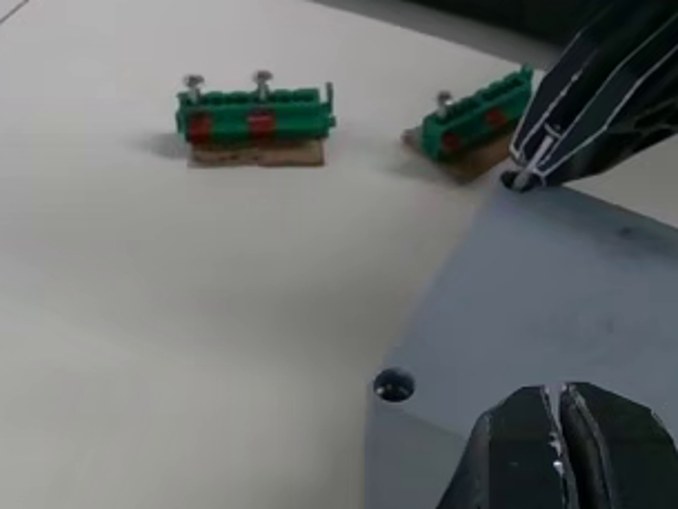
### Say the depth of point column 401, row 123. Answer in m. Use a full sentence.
Point column 401, row 123 is at a depth of 0.303 m.

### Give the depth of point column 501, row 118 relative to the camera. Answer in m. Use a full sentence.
The range from the camera to point column 501, row 118 is 0.291 m.

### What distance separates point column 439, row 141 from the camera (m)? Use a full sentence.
Point column 439, row 141 lies at roughly 0.281 m from the camera.

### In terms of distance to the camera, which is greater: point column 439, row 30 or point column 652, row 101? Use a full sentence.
Of the two, point column 439, row 30 and point column 652, row 101, the farther is point column 439, row 30.

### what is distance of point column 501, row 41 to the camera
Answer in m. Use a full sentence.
Point column 501, row 41 lies at roughly 0.341 m from the camera.

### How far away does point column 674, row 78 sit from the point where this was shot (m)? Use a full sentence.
The camera's distance to point column 674, row 78 comes out to 0.195 m.

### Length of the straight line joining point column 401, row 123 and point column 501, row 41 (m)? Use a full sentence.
The straight-line distance between point column 401, row 123 and point column 501, row 41 is 0.068 m.

